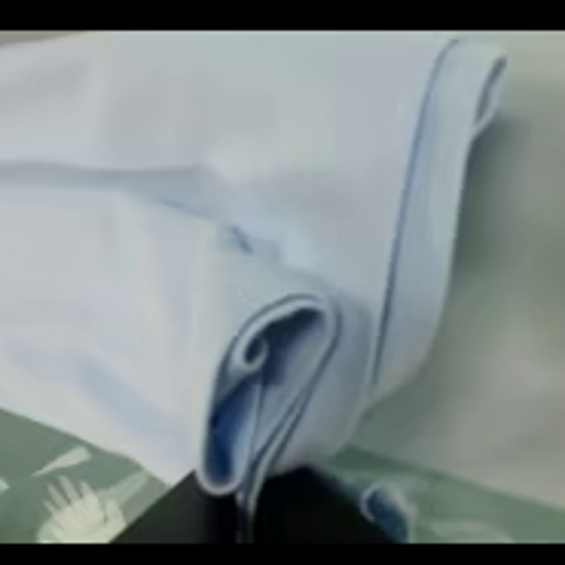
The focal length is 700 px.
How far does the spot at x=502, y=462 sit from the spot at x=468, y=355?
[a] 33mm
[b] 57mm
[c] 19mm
[a] 33mm
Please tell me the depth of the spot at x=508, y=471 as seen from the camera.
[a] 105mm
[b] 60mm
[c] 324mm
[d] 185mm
[d] 185mm
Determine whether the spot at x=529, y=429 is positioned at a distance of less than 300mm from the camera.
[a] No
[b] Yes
[b] Yes
